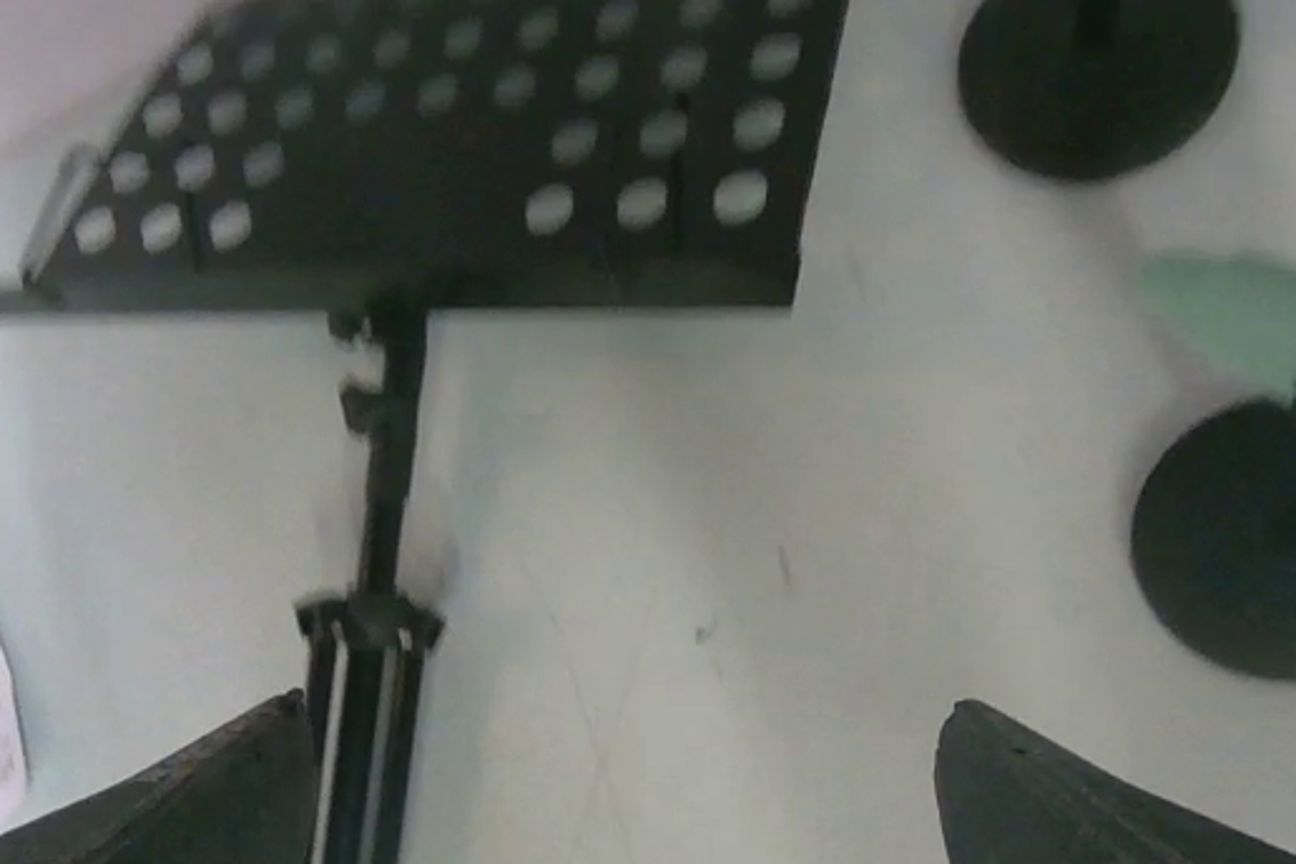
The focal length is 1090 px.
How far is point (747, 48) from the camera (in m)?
0.485
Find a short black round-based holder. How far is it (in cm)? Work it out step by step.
Pixel: (1093, 69)
Opposite edges: (960, 87), (1226, 87)
Apparent size = 1226 - 960 = 266 px
Real size ≈ 10.7 cm
Depth = focal length · real size / apparent size = 1090 · 10.7 / 266 = 43.8 cm
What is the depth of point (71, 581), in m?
0.634
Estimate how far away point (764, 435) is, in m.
0.501
